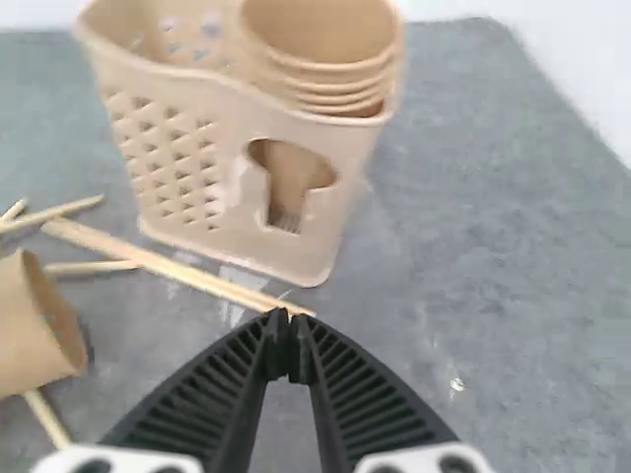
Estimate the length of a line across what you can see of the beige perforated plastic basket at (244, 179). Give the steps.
Real size ~ 13.9 cm
Edges: (98, 82), (357, 183)
Size in the image = sqrt((357 - 98)**2 + (183 - 82)**2) = 278 px
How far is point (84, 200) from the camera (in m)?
0.328
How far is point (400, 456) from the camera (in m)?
0.074
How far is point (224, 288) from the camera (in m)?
0.304
